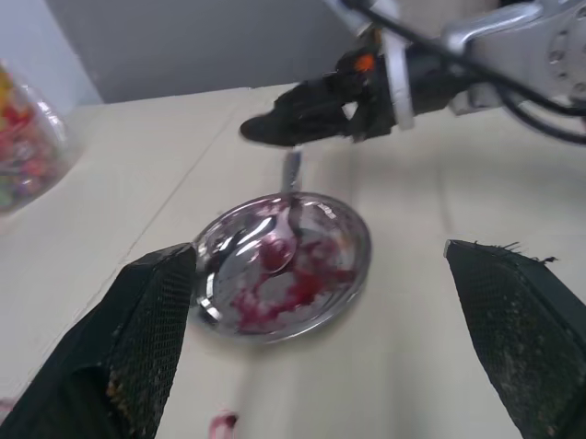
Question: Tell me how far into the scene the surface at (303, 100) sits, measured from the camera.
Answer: 9.7 inches

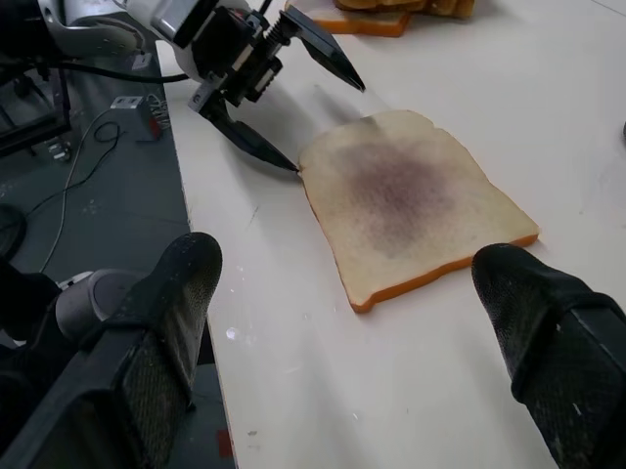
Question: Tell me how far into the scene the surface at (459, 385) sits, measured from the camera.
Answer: 6.9 inches

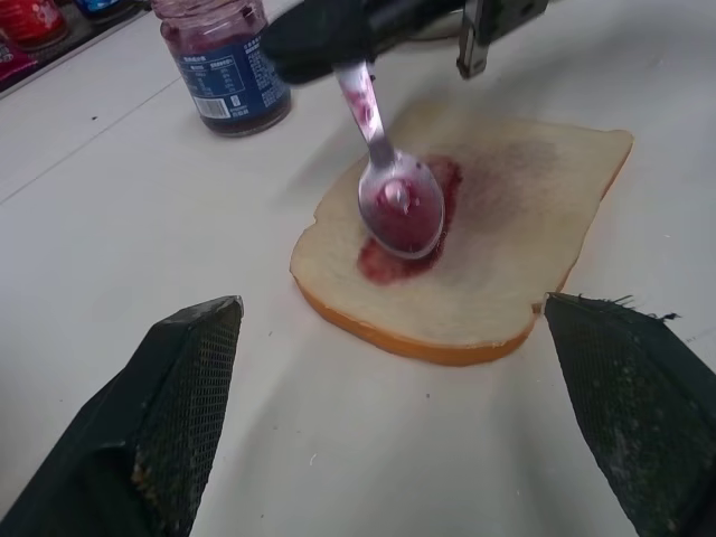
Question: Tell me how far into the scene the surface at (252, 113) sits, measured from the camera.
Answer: 10.3 inches

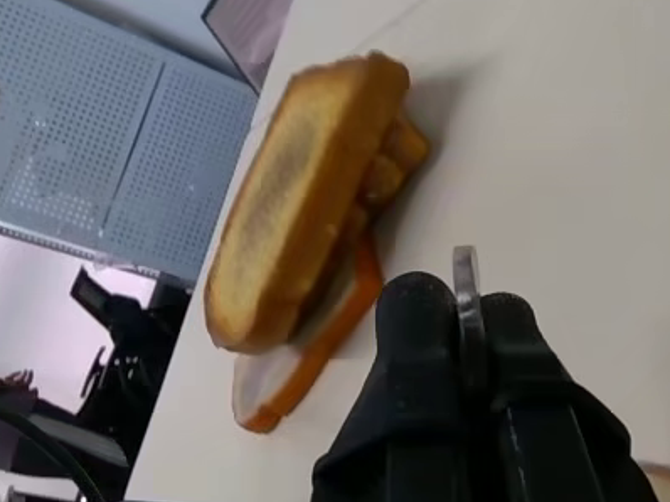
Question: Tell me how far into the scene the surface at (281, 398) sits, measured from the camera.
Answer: 12.9 inches

